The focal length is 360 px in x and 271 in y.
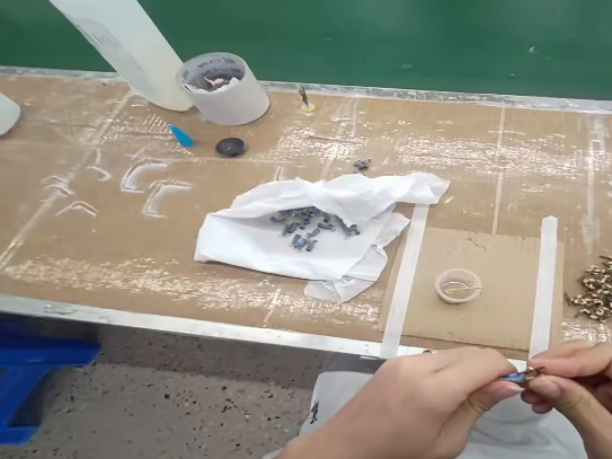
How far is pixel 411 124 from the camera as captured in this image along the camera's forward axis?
441mm

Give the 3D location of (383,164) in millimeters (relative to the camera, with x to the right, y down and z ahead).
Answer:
(90, -97, 417)

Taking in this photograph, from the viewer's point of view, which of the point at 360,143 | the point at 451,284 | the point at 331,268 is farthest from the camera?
the point at 360,143

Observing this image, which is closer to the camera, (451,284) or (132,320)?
(451,284)

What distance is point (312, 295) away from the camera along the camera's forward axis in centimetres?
34.7

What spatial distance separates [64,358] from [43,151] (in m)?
1.038

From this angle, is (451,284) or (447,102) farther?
(447,102)

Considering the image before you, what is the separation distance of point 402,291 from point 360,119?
0.292 metres

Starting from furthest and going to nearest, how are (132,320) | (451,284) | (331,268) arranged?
(132,320) > (331,268) > (451,284)

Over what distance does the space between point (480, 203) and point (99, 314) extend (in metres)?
0.412

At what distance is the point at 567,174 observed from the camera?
347 mm

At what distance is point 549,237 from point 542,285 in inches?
2.75

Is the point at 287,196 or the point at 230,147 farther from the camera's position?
the point at 230,147

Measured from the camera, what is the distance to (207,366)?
3.583 feet

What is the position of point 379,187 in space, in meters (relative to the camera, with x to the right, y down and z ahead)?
(0.070, -0.053, 0.343)

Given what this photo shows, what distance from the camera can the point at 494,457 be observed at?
28.4 centimetres

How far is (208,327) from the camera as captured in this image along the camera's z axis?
0.357 m

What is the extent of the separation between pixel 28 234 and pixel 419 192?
0.426 m

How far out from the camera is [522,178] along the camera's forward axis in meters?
0.360

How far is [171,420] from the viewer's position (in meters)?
1.040

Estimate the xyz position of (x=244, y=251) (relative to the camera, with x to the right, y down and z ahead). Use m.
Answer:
(-0.057, 0.031, 0.380)

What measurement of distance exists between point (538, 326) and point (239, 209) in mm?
319

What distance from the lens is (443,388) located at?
0.150 m
